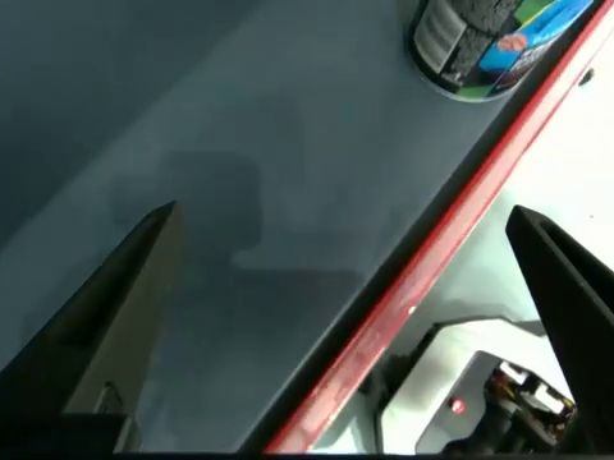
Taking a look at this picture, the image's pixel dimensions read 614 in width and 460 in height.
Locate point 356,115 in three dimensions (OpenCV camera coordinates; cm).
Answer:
(2.5, -5.8, 21.3)

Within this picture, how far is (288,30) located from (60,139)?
0.424 feet

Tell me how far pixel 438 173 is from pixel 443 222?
2.5cm

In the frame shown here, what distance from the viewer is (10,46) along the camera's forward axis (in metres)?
0.22

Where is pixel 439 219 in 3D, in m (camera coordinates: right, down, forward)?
(0.065, -0.005, 0.202)

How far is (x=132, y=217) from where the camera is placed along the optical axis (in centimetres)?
19.5

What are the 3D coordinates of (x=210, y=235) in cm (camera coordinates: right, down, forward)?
(-4.5, 0.3, 19.5)

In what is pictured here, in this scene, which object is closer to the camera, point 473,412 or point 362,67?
point 362,67

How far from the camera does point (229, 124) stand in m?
0.21

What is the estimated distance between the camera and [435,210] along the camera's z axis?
0.20 meters

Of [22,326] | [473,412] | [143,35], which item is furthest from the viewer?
[473,412]

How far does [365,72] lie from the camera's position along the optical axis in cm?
22.0

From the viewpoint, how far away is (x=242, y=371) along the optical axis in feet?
0.58

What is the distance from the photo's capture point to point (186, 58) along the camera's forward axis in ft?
0.72

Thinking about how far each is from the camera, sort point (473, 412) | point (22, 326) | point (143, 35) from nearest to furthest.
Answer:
point (22, 326) < point (143, 35) < point (473, 412)

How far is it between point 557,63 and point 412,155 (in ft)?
0.33

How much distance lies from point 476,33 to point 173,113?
5.69 inches

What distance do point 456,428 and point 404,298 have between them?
803 millimetres

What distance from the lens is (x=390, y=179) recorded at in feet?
0.67

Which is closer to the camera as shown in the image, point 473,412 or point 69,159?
point 69,159

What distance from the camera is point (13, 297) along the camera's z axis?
18.5 cm

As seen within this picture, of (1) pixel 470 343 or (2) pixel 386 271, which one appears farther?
(1) pixel 470 343

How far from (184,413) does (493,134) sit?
19.8 cm
